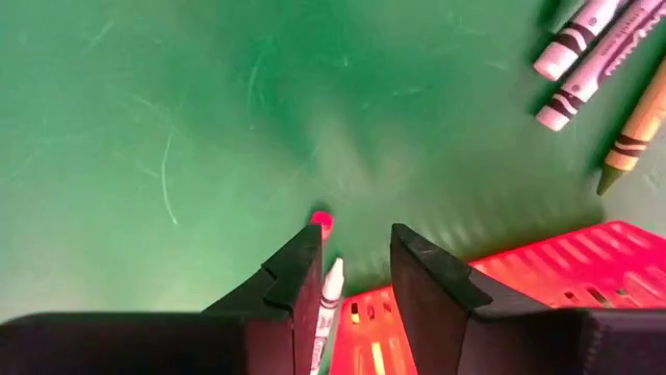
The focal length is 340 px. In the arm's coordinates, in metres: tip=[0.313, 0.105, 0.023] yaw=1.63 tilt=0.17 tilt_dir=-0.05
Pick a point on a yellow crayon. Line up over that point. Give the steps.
Yellow crayon: pixel (648, 115)
Going straight down, the gripper lands at: (358, 199)
Offset right in the picture ≈ 0.096 m
Offset up in the picture ≈ 0.034 m
Picture right, in the arm's axes = (cos(yaw), sin(yaw)) = (cos(1.63), sin(1.63)) = (-0.059, 0.998)
Picture up, in the arm's axes = (-sin(yaw), cos(yaw)) = (-0.998, -0.059)
Move = offset right × picture right + offset up × picture up = 0.096 × (-0.059, 0.998) + 0.034 × (-0.998, -0.059) = (-0.040, 0.094) m
Target = tip + move = (0.313, 0.105) + (-0.040, 0.094) = (0.273, 0.199) m
Length of the move = √((-0.040)² + 0.094²) = 0.102 m
Lined up to begin with (within 0.02 m)? 0.102 ≥ 0.02, so no
